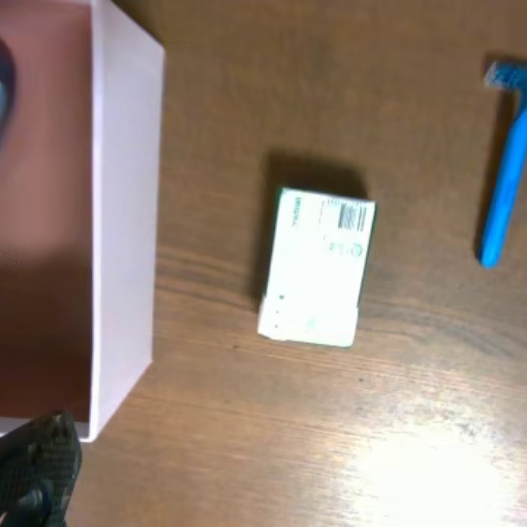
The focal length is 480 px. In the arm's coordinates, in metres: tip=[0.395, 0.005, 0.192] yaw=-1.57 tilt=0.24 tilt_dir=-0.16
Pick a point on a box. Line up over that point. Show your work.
Box: pixel (324, 229)
Spot straight below the gripper: (293, 266)
Error right in the picture ≈ 0.017 m
Error up in the picture ≈ 0.021 m
Picture right, in the arm's axes = (cos(yaw), sin(yaw)) = (cos(-1.57), sin(-1.57)) = (0.001, -1.000)
Picture up, in the arm's axes = (-sin(yaw), cos(yaw)) = (1.000, 0.001)
Move = error right · picture right + error up · picture up = 0.017 · (0.001, -1.000) + 0.021 · (1.000, 0.001) = (0.021, -0.017) m
Goal = tip + move = (0.395, 0.005) + (0.021, -0.017) = (0.416, -0.012) m
Distance to move = √(0.021² + (-0.017)²) = 0.027 m
Lined up before moving (within 0.02 m)? 0.027 ≥ 0.02, so no
